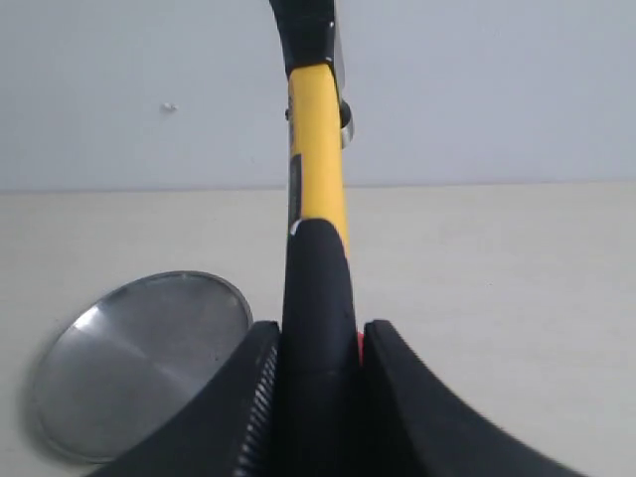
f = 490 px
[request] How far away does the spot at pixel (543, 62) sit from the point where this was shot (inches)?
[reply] The camera is 19.0 in from the spot at pixel (543, 62).
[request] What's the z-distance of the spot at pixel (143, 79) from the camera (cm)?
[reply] Around 59.9 cm.
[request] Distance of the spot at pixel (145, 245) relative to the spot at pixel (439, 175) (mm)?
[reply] ~374 mm
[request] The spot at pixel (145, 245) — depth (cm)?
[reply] Somewhere near 61.6 cm.
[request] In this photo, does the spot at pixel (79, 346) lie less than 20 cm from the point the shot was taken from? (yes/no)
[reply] no
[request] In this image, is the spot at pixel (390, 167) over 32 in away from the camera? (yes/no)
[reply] no
